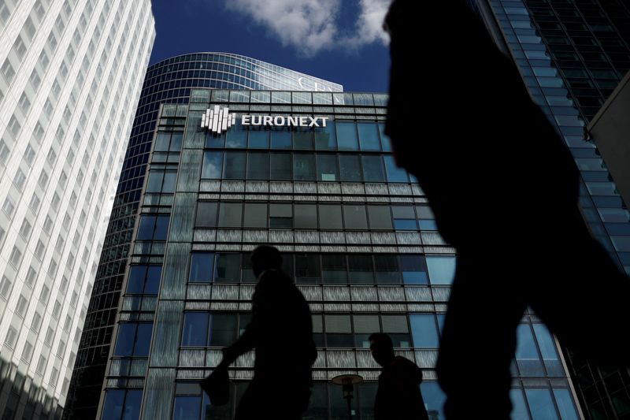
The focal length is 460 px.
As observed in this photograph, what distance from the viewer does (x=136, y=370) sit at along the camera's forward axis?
23953mm

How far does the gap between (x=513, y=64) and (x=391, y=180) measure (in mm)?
26213

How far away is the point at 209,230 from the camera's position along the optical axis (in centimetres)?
2645

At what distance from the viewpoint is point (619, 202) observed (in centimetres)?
4322

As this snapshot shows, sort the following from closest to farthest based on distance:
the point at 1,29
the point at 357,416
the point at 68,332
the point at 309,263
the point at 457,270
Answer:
the point at 457,270, the point at 357,416, the point at 309,263, the point at 1,29, the point at 68,332

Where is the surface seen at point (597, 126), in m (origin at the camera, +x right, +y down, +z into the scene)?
(6.34, -1.88, 10.23)

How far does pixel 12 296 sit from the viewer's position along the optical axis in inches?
2108

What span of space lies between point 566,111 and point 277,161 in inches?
1519

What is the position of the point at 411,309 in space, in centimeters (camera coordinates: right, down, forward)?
(517, 531, 2439)

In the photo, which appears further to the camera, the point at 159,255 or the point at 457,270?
the point at 159,255

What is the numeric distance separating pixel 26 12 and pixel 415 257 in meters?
59.2

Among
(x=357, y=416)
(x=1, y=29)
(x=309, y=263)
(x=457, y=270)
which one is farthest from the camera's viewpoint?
(x=1, y=29)

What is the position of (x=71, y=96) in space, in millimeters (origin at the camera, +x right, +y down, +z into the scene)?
(-37865, -17617, 70750)

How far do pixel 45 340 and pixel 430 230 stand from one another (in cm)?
5859

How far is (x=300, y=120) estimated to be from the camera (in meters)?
31.8

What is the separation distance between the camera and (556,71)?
5553 cm

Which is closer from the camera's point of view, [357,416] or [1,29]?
[357,416]

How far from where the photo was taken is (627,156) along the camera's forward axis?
9.30m

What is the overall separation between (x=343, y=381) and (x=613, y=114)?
9.66 metres

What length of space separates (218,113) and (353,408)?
21153 millimetres

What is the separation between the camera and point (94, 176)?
7988 centimetres

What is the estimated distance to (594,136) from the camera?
34.0 ft

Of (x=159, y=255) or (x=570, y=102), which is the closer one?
(x=159, y=255)
